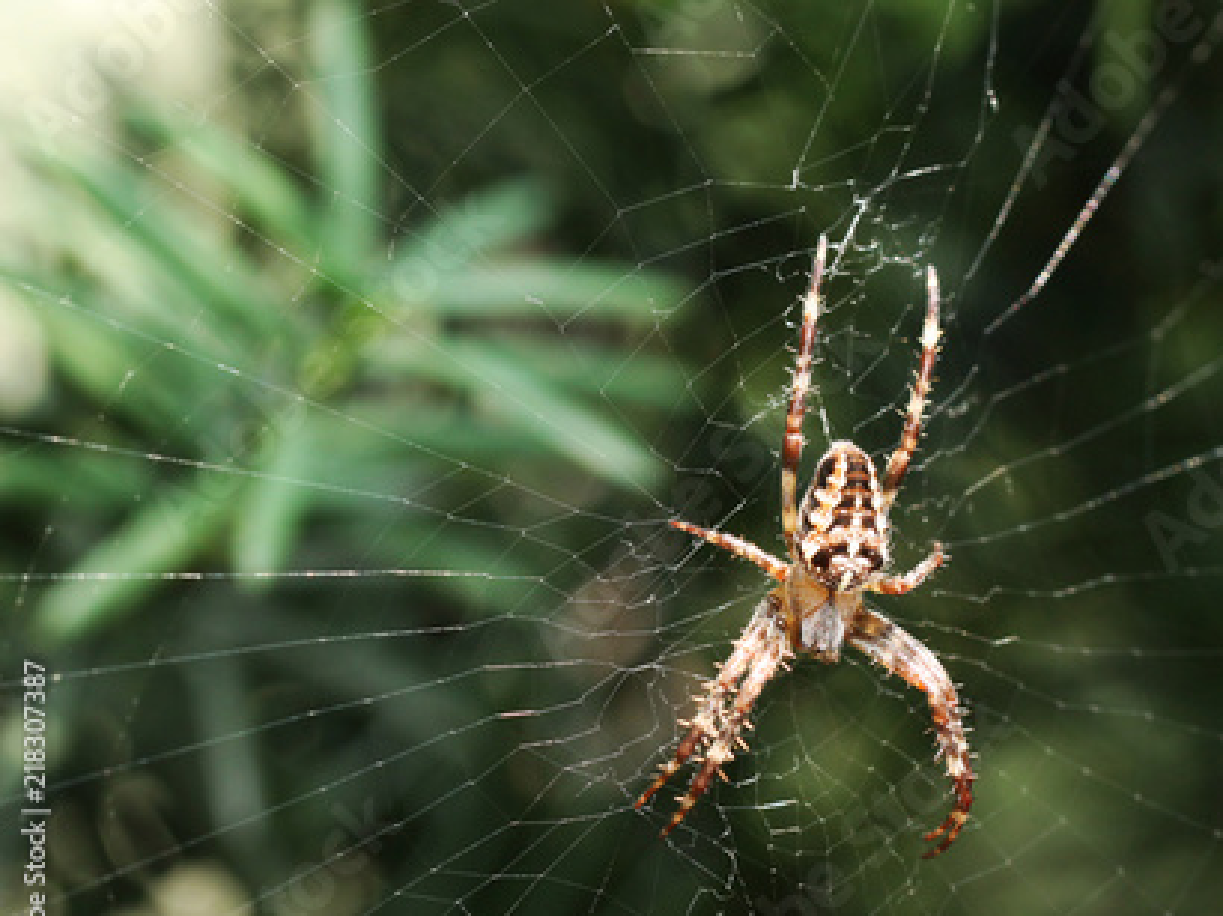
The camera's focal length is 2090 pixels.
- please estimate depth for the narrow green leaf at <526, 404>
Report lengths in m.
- About 0.150 m.
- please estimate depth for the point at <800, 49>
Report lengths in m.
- About 0.158 m.
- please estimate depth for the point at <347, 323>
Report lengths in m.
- About 0.145 m.
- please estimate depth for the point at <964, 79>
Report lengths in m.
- About 0.164 m.
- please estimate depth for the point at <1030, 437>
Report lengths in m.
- About 0.174 m.
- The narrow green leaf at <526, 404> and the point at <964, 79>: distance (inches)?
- That's roughly 1.8 in.
